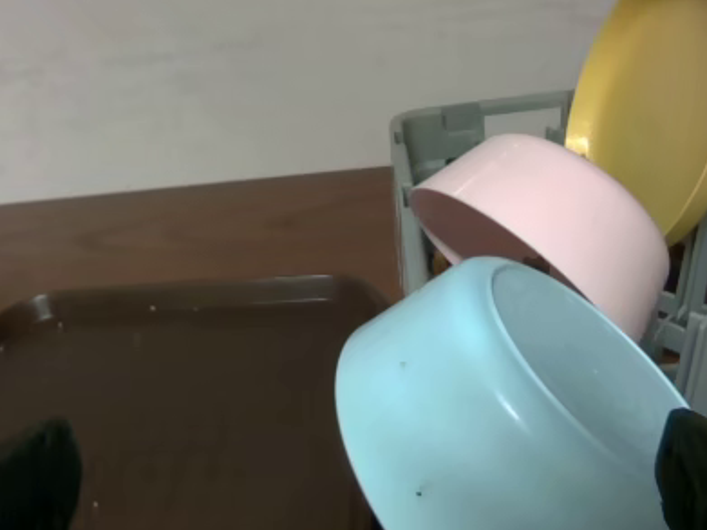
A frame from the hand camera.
what is distance of point 693,94 to the camera
Answer in inches.
12.3 in

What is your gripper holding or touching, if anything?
The finger on the right appears to be touching the light blue bowl, but I don't seem to have it gripped between both fingers.

Taking 55 in as the threshold, is point 358,181 beyond it from the camera? Yes or no?
No

From the camera's viewpoint, is the blue bowl at 509,416 closer in than point 94,302? Yes or no?
Yes

Distance from camera: which is greater, point 15,62 or point 181,454?
Point 15,62

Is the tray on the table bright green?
No, the tray on the table is dark brown.

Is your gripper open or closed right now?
It is open, with its dark fingers far apart at the left and right edges of the view.

